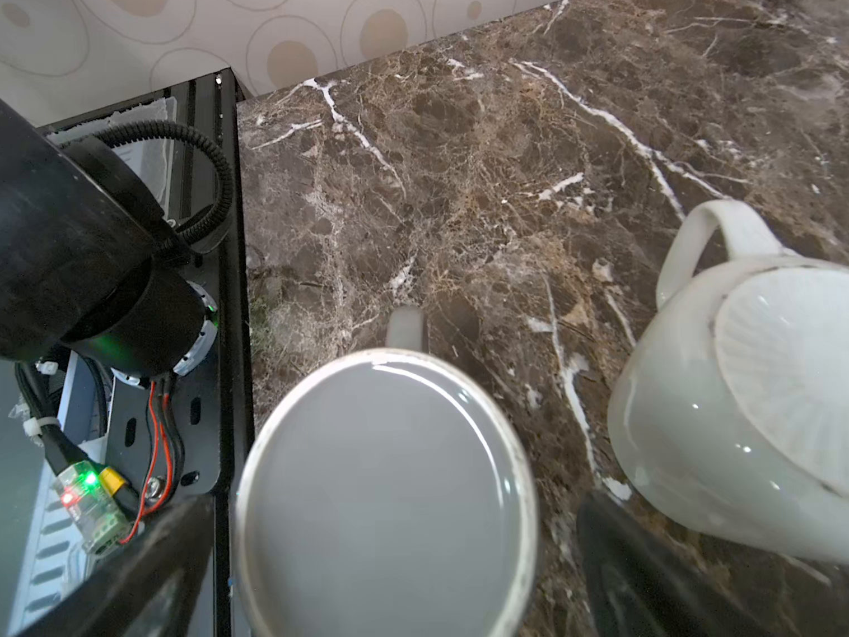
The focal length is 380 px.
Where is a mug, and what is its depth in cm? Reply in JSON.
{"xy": [387, 512], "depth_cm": 9.6}
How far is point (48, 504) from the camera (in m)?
0.21
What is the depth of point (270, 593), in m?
0.09
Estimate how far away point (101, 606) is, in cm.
6.2
